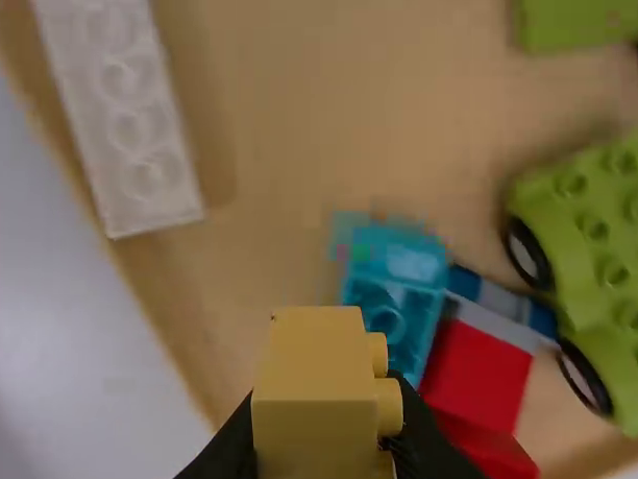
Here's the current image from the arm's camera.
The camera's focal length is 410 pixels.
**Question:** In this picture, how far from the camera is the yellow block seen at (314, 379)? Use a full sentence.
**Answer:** The yellow block seen at (314, 379) appears at a camera distance of 2.5 in.

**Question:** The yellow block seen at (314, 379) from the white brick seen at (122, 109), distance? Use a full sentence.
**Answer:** Between the yellow block seen at (314, 379) and the white brick seen at (122, 109), the distance is 4.6 in.

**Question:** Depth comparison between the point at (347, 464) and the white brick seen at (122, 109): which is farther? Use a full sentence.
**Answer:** Of the point at (347, 464) and the white brick seen at (122, 109), the one with the larger depth is the white brick seen at (122, 109).

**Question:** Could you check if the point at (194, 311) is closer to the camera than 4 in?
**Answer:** no

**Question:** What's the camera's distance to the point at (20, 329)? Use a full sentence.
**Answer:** The distance between the camera and the point at (20, 329) comes out to 6.2 in.

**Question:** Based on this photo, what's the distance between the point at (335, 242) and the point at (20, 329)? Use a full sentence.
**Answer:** The segment joining the point at (335, 242) and the point at (20, 329) has a length of 4.9 in.

